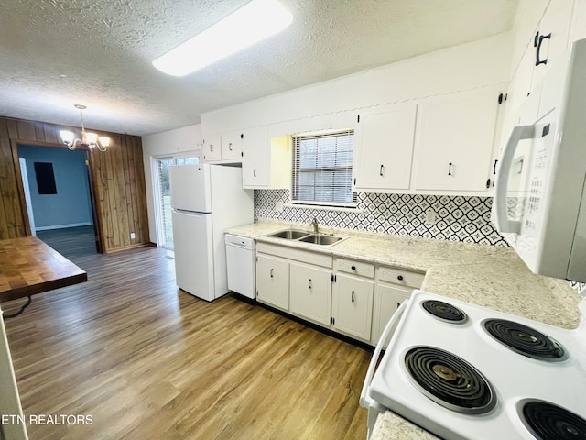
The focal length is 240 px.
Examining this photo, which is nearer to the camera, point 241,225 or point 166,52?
point 166,52

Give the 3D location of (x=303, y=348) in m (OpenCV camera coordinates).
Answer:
(0.10, 1.17, 2.17)

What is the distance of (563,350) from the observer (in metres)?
0.78

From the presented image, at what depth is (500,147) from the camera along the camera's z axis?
162 cm

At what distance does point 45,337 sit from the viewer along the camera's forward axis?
2.27m

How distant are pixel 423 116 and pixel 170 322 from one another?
310 cm

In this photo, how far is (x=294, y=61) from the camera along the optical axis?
2.01 m

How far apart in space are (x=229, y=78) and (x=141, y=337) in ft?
8.65

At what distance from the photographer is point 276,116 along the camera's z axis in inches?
108

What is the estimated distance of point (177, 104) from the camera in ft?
10.2

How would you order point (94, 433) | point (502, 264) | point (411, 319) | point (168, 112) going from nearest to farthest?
point (411, 319), point (94, 433), point (502, 264), point (168, 112)

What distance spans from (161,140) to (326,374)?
5178 mm

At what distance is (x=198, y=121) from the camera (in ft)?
13.2

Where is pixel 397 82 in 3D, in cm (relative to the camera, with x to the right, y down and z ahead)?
(89, -116, 202)

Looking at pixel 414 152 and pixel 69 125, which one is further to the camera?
pixel 69 125

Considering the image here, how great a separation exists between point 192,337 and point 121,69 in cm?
255

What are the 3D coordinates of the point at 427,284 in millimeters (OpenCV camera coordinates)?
(788, 379, 1399)

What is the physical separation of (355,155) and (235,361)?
211 centimetres

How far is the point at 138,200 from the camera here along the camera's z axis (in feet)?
17.7

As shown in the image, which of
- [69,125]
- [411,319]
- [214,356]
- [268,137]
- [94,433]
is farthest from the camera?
[69,125]

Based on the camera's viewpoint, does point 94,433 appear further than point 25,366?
No

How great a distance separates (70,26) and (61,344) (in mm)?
2578

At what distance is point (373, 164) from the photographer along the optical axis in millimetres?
2148
